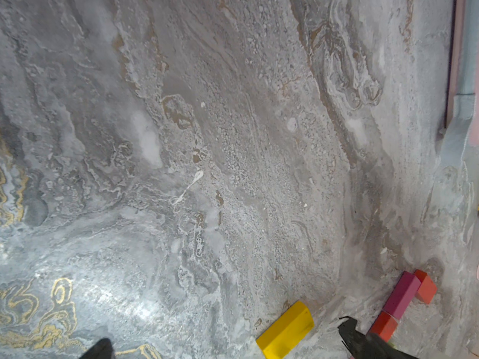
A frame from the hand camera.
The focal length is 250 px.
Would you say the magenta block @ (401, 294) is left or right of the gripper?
Right

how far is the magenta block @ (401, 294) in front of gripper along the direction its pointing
7.6 inches

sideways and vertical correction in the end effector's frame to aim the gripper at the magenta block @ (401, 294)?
8.8 inches right, 6.8 inches down

